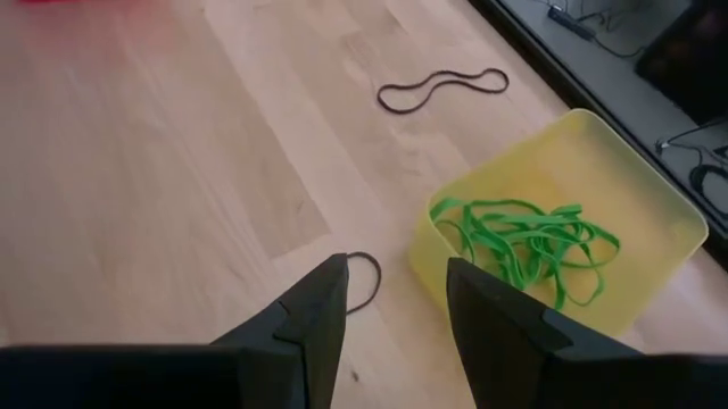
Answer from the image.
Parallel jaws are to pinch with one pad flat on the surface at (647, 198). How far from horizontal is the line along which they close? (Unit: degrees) 30°
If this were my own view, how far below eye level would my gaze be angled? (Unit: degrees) 59°
